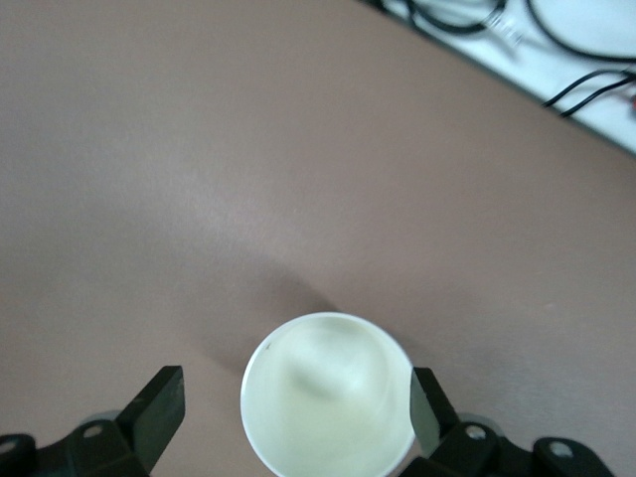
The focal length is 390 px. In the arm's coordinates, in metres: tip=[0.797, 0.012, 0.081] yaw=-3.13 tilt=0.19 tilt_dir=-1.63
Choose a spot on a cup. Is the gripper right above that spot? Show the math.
Cup: at (325, 390)
Where the gripper would land: (303, 355)
Error right in the picture ≈ 0.013 m
Error up in the picture ≈ -0.021 m
Picture right, in the arm's axes = (cos(yaw), sin(yaw)) = (cos(-3.13), sin(-3.13)) = (-1.000, -0.012)
Picture up, in the arm's axes = (-sin(yaw), cos(yaw)) = (0.012, -1.000)
Move = error right × picture right + error up × picture up = 0.013 × (-1.000, -0.012) + (-0.021) × (0.012, -1.000) = (-0.013, 0.021) m
Goal = tip + move = (0.797, 0.012) + (-0.013, 0.021) = (0.784, 0.033) m
Distance to move = √((-0.013)² + 0.021²) = 0.025 m
Lined up (within 0.02 m)? 0.025 ≥ 0.02, so no
